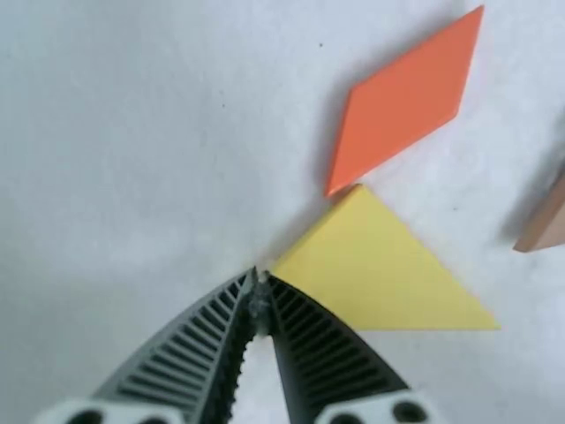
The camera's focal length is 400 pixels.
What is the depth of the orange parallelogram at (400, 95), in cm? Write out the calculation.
Physical size: about 2.4 cm
Endpoints: (383, 68), (426, 133)
Apparent size = sqrt((426 - 383)^2 + (133 - 68)^2) = 78 px
Depth = focal length * physical size / apparent size = 400 * 2.4 / 78 = 12.3 cm
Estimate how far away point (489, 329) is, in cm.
13.2
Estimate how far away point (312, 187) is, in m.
0.136
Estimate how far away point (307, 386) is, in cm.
8.8
